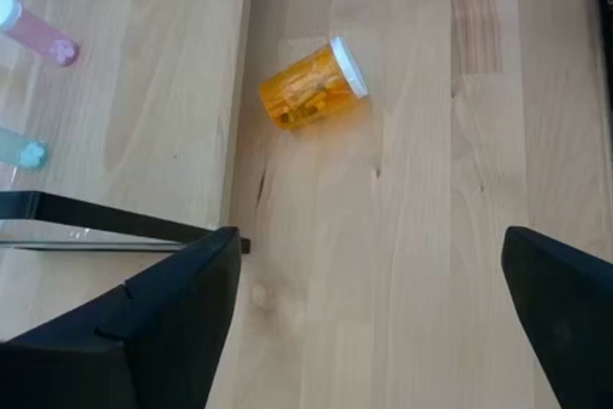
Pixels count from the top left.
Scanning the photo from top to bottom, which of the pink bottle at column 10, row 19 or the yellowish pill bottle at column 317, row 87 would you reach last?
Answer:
the yellowish pill bottle
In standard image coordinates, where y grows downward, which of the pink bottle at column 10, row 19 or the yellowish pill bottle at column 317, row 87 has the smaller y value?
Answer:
the pink bottle
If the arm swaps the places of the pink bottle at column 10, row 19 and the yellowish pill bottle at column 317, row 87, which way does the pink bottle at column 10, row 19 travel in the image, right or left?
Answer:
right
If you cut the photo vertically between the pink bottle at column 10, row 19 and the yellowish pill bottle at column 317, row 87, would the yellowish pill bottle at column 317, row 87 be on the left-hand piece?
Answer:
no
